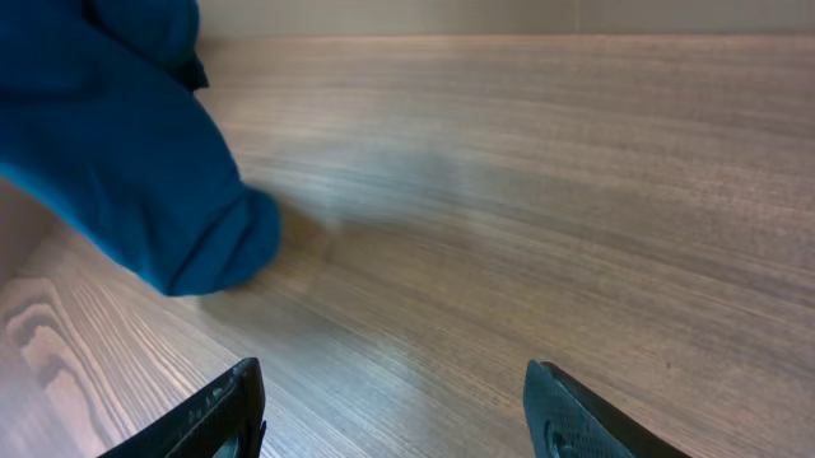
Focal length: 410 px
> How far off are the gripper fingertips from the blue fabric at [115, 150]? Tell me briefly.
From the end effector fingertips to the blue fabric at [115, 150] it is 34.1cm.
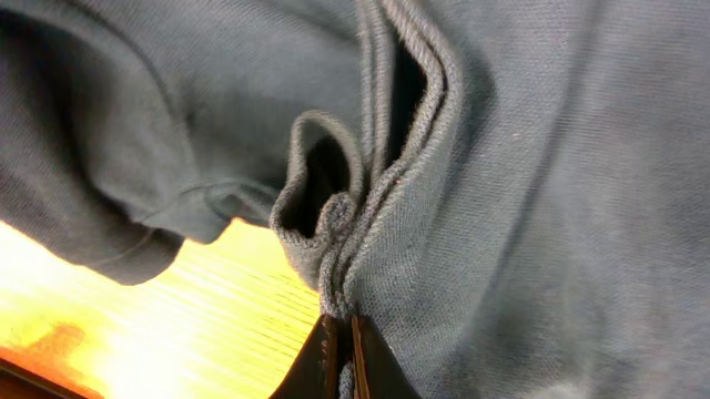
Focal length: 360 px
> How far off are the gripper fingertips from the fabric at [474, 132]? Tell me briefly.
From the end effector fingertips to the fabric at [474, 132] it is 8.3cm.
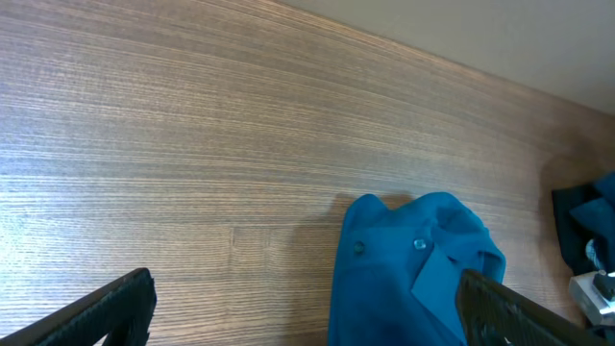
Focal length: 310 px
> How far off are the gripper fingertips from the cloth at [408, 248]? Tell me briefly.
From the end effector fingertips to the cloth at [408, 248] it is 24.7cm.
